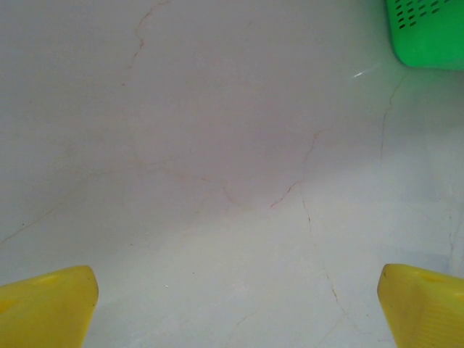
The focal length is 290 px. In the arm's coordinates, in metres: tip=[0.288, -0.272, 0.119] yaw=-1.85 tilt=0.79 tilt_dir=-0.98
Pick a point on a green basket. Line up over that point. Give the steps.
Green basket: pixel (425, 27)
Going straight down, the gripper lands at: (150, 248)
Error right in the picture ≈ 0.261 m
Error up in the picture ≈ 0.208 m
Picture right, in the arm's axes = (cos(yaw), sin(yaw)) = (cos(-1.85), sin(-1.85)) = (-0.276, -0.961)
Picture up, in the arm's axes = (-sin(yaw), cos(yaw)) = (0.961, -0.276)
Move = error right × picture right + error up × picture up = 0.261 × (-0.276, -0.961) + 0.208 × (0.961, -0.276) = (0.128, -0.308) m
New position = tip + move = (0.288, -0.272) + (0.128, -0.308) = (0.416, -0.580) m
Length of the move = √(0.128² + (-0.308)²) = 0.334 m
Already lined up (within 0.02 m)? 0.334 ≥ 0.02, so no
